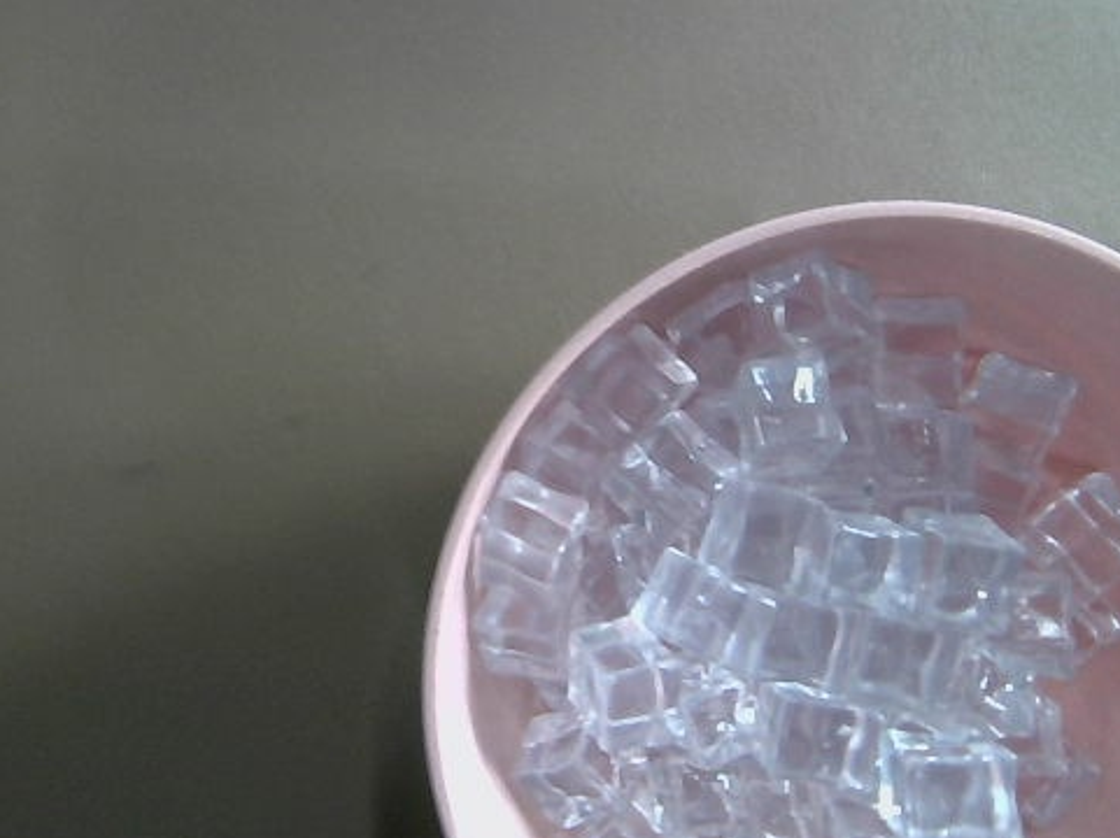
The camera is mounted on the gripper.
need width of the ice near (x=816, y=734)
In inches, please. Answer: 1.1 inches
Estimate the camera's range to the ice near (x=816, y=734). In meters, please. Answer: 0.262 meters
